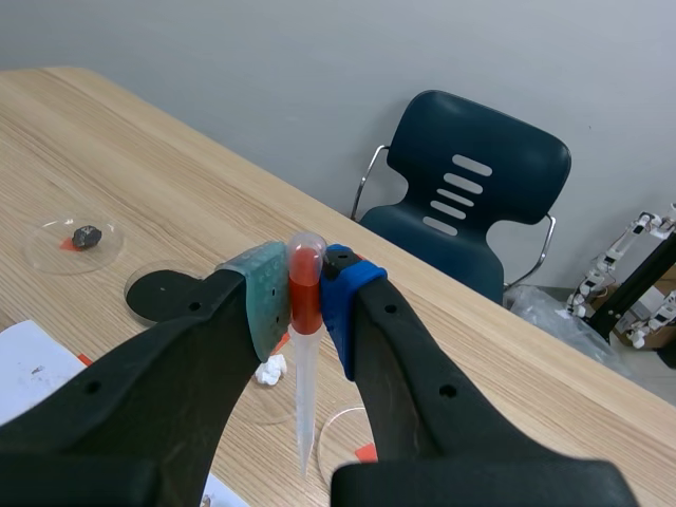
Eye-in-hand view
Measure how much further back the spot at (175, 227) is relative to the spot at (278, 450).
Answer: about 16.5 cm
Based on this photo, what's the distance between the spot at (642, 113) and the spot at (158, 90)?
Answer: about 138.4 cm
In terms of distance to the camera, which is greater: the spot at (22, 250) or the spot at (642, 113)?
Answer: the spot at (642, 113)
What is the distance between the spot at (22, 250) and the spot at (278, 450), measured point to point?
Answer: about 32.6 cm
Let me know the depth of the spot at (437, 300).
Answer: about 53.5 cm
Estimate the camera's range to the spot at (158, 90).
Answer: about 105.8 cm
